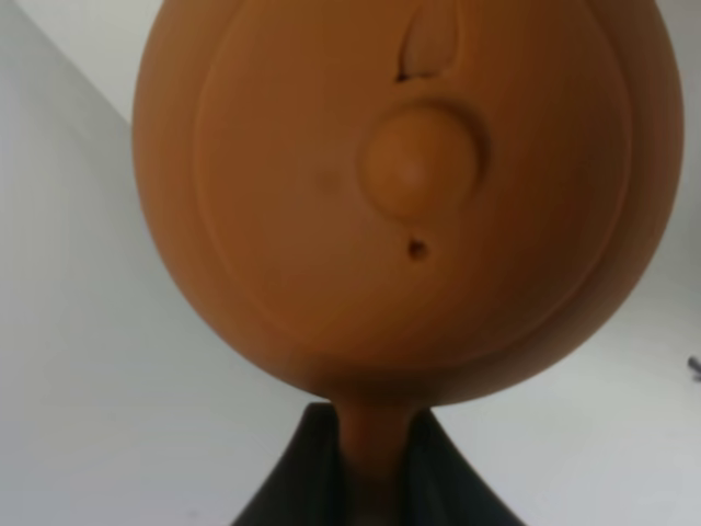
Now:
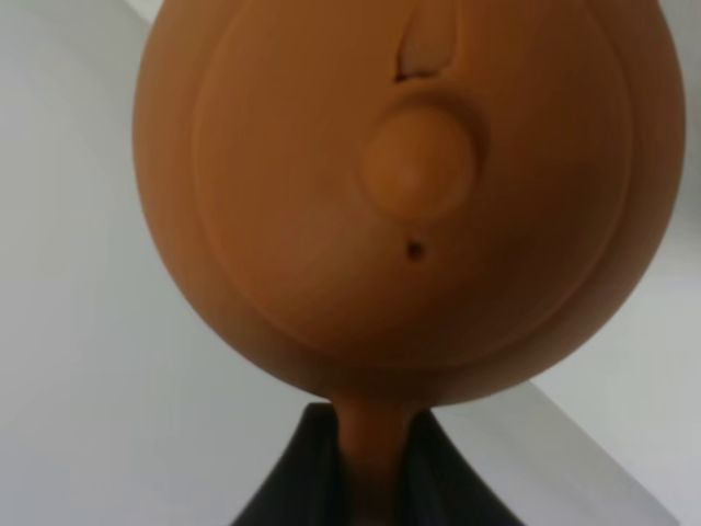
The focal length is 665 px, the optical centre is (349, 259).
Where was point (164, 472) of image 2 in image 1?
out of view
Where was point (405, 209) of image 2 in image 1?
moved
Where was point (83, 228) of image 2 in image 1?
out of view
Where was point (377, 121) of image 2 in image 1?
moved
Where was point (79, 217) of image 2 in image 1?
out of view
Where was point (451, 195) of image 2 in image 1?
moved
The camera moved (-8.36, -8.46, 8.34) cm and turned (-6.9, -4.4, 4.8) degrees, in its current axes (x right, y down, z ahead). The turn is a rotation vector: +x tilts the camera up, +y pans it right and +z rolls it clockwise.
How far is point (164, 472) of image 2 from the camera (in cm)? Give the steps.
In image 1: out of view, so can't triangulate
Depth ≈ 35.2 cm
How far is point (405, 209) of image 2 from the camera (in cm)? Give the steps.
In image 1: it moved, so can't triangulate
Depth ≈ 8.4 cm
